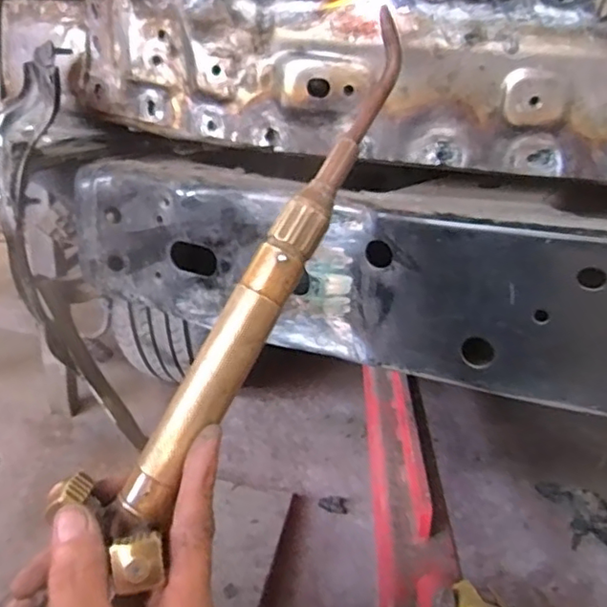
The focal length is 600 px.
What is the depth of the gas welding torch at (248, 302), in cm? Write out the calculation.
Edges: (385, 5), (111, 598)
Physical size ≈ 32.8 cm
Apparent size = √((385 − 111)² + (598 − 5)²) = 653 px
Distance from the camera = focal length × physical size / apparent size = 600 × 32.8 / 653 = 30.1 cm
